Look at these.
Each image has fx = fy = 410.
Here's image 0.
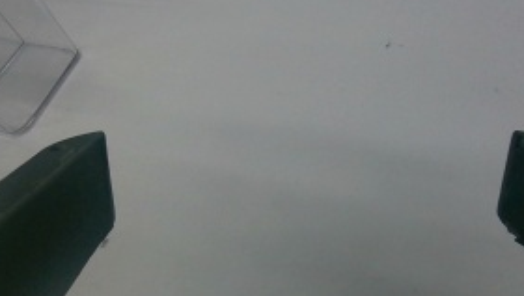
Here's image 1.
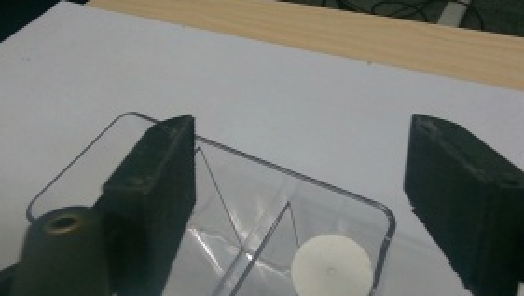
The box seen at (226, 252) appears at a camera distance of 242 millimetres.
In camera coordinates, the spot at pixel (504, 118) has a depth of 269 millimetres.
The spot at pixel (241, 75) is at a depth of 347 millimetres.
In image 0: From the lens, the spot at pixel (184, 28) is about 223 millimetres away.
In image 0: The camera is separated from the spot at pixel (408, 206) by 153 millimetres.
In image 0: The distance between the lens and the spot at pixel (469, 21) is 193 millimetres.
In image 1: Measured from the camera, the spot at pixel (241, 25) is 433 millimetres away.
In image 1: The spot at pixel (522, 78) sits 314 millimetres from the camera.
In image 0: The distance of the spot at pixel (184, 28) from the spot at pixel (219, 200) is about 107 millimetres.
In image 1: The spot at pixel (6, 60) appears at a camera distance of 425 millimetres.
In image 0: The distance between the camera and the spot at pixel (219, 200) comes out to 166 millimetres.
